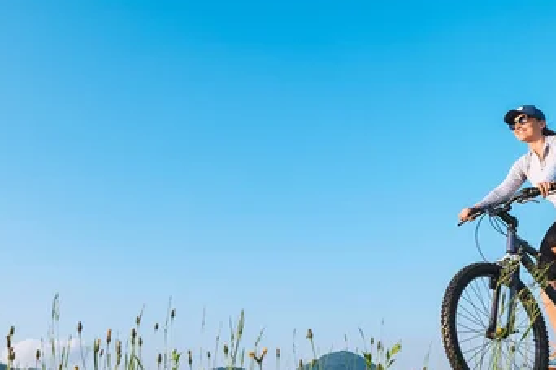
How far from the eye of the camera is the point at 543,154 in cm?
765

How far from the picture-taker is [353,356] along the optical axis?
21.8 ft

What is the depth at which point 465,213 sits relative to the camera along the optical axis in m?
7.31

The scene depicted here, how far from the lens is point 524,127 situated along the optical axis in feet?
25.4

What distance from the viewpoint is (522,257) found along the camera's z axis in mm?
7234

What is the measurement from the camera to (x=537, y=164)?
25.3ft

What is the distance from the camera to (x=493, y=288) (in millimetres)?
6977

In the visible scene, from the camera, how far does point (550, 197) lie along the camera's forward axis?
778cm

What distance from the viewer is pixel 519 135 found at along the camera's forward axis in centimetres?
782
